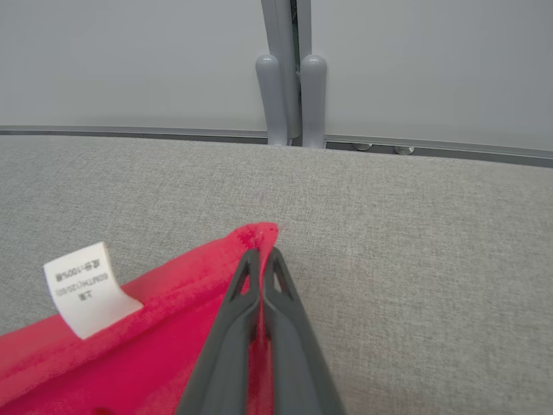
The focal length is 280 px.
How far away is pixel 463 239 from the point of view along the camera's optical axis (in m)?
0.143

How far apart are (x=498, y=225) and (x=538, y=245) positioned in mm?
19

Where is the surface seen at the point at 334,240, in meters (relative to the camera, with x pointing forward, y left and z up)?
(0.149, -0.030, -0.017)

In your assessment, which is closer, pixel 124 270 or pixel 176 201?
pixel 124 270

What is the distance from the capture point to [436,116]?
44.9 centimetres

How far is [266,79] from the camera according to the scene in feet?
1.531

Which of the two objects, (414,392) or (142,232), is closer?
(414,392)

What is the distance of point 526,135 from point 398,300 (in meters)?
0.487

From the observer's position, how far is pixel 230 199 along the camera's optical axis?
0.566ft

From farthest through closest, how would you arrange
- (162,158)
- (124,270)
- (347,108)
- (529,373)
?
(347,108)
(162,158)
(124,270)
(529,373)

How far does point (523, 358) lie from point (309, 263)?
9.5 cm

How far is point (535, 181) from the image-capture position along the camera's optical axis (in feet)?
0.513

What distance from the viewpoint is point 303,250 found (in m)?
0.148

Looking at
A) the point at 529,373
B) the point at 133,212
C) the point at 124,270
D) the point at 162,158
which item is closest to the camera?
the point at 529,373

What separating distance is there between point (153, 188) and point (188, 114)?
37.5 cm

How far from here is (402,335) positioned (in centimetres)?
12.2

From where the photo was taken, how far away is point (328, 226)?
15.4 cm

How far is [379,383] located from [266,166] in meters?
0.133

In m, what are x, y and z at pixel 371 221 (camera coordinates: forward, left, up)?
(0.154, -0.050, -0.008)

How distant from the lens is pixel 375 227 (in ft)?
0.497

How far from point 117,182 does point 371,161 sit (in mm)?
171

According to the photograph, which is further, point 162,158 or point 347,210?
point 162,158

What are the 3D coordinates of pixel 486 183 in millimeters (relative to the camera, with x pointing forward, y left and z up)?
(159, -112, 13)
